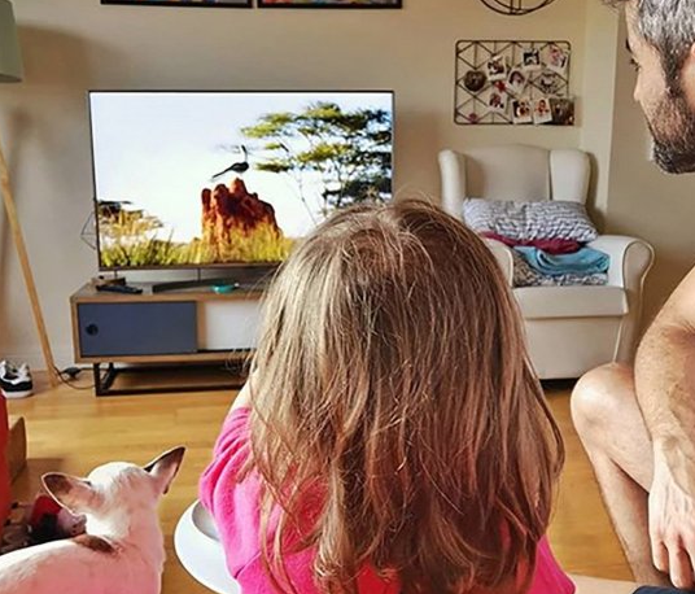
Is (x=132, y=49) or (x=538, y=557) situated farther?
(x=132, y=49)

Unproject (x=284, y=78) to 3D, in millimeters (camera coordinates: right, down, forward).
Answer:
(-277, -963, 3505)

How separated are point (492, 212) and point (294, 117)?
91cm

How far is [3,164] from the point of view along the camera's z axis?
3122 millimetres

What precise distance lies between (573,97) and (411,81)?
2.55 ft

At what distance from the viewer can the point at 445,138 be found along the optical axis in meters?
3.67

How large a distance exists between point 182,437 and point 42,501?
76 centimetres

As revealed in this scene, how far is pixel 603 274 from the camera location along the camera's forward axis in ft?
10.3

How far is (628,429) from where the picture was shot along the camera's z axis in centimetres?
123

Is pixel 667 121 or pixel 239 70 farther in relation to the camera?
pixel 239 70

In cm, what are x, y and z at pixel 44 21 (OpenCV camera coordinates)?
(-126, -115, 334)

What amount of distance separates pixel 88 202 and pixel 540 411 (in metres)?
3.04

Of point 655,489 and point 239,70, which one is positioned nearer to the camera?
point 655,489

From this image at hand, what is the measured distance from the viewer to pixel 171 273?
3515 mm

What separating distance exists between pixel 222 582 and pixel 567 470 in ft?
5.05

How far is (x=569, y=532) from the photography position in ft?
6.65

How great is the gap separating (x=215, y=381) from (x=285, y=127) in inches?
42.5

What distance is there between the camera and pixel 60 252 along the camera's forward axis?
3.52m

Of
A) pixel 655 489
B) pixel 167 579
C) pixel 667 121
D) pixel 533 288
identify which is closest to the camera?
pixel 655 489

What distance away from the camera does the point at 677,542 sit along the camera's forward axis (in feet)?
2.91

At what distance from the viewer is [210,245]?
3276 mm

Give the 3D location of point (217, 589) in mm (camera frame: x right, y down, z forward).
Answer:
(-180, 404, 1098)

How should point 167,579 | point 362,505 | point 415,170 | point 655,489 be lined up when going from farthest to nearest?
point 415,170 → point 167,579 → point 655,489 → point 362,505
